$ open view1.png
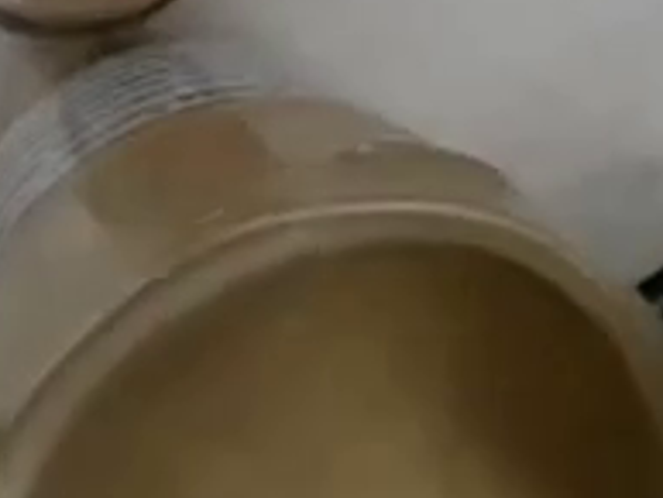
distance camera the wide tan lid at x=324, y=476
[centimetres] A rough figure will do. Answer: 9cm
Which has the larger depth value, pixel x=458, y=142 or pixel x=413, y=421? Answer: Pixel x=458, y=142
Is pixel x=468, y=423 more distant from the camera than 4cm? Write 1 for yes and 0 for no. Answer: 1
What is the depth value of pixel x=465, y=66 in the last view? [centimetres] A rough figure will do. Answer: 19cm
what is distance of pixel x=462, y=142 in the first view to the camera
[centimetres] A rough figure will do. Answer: 19cm
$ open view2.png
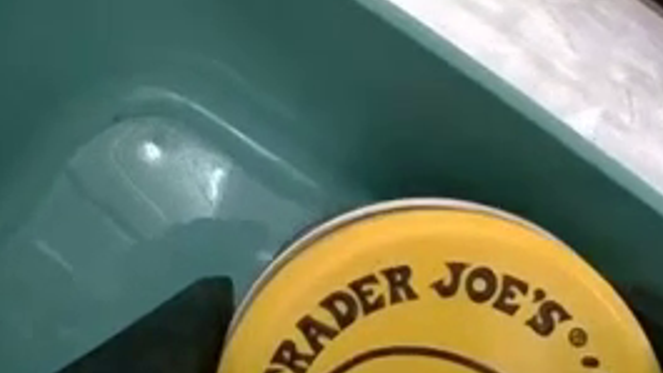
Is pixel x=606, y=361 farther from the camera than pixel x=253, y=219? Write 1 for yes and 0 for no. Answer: 0
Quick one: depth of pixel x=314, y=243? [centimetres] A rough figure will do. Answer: 9cm
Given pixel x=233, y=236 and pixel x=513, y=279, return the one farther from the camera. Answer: Pixel x=233, y=236
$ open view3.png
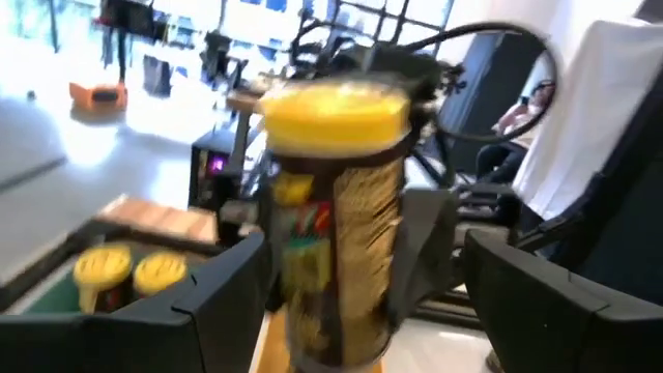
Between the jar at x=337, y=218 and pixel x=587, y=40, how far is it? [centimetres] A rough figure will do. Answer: 304cm
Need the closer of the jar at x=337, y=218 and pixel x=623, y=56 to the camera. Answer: The jar at x=337, y=218
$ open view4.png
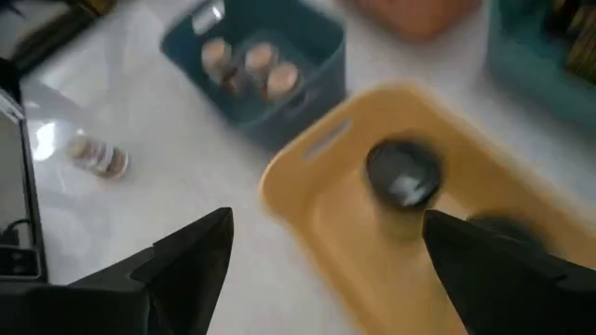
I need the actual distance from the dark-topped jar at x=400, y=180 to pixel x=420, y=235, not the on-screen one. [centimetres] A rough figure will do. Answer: 9cm
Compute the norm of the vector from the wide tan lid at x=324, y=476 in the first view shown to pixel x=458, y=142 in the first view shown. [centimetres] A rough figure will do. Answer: 11cm
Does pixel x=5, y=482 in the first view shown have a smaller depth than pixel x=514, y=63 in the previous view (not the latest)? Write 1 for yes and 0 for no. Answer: 1
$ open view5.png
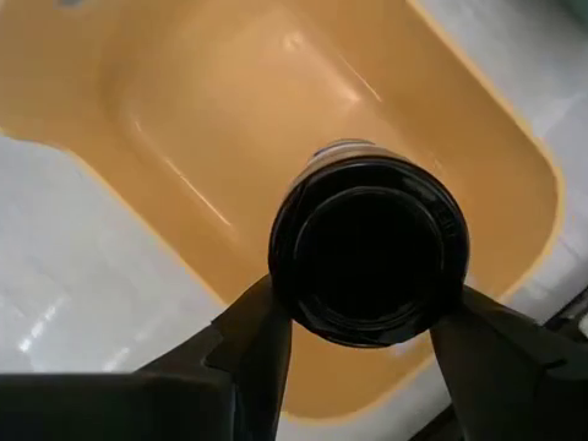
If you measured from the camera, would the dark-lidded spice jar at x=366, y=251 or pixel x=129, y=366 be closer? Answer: The dark-lidded spice jar at x=366, y=251
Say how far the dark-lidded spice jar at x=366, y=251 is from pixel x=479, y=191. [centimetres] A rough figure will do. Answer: 13cm
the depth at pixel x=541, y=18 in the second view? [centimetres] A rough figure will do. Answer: 22cm
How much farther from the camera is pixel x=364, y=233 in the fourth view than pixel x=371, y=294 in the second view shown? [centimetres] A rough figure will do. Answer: 18cm
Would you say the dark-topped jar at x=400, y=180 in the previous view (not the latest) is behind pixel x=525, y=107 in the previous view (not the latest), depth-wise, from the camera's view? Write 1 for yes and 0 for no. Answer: 0
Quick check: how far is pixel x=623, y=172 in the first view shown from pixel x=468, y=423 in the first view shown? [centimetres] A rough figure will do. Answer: 12cm
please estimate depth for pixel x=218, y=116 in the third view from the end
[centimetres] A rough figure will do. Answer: 376cm
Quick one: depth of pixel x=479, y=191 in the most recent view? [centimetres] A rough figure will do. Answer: 19cm
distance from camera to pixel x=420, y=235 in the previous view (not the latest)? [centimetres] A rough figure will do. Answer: 23cm
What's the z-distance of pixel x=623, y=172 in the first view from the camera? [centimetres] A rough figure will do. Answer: 20cm
